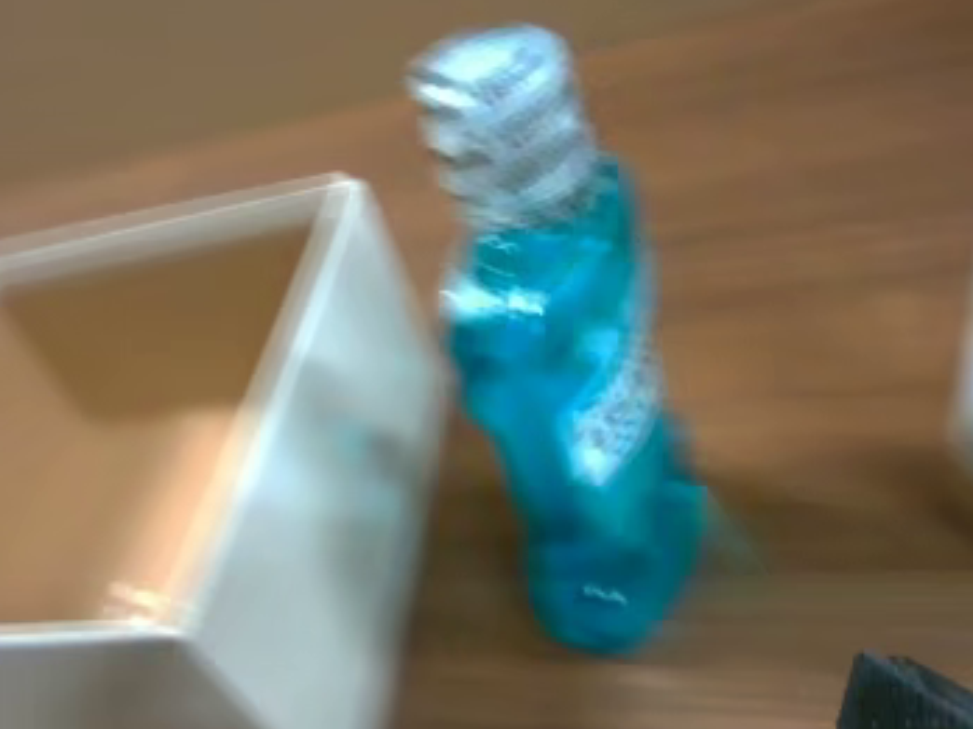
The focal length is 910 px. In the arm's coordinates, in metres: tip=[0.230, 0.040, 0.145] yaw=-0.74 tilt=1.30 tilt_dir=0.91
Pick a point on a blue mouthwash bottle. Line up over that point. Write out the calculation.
Blue mouthwash bottle: pixel (546, 283)
Spot straight below the gripper: below the image
Error right in the image ≈ 0.016 m
Error up in the image ≈ 0.116 m
Image right, in the arm's axes = (cos(yaw), sin(yaw)) = (cos(-0.74), sin(-0.74)) = (0.738, -0.674)
Image up, in the arm's axes = (-sin(yaw), cos(yaw)) = (0.674, 0.738)
Move = error right × image right + error up × image up = 0.016 × (0.738, -0.674) + 0.116 × (0.674, 0.738) = (0.090, 0.075) m
New position = tip + move = (0.230, 0.040) + (0.090, 0.075) = (0.320, 0.115) m
Distance to move = √(0.090² + 0.075²) = 0.117 m
Already lined up (within 0.02 m)? 0.117 ≥ 0.02, so no
